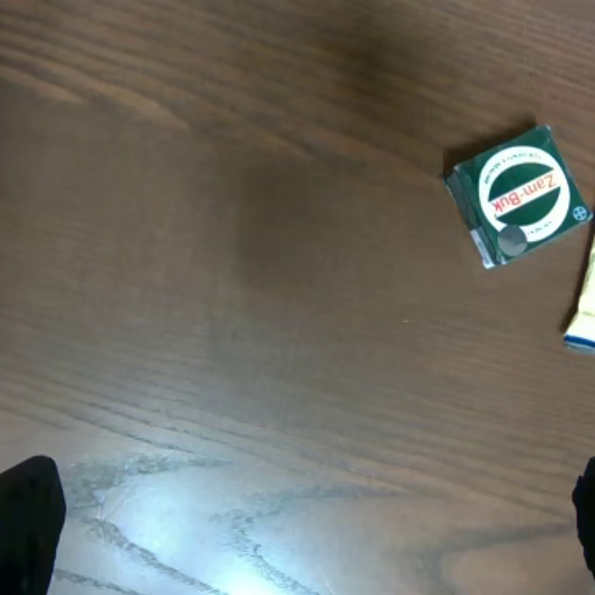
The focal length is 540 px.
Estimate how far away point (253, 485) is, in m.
0.301
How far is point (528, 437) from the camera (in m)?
0.324
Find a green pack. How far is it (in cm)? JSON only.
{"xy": [514, 190], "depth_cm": 30.4}
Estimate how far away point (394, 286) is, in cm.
31.8
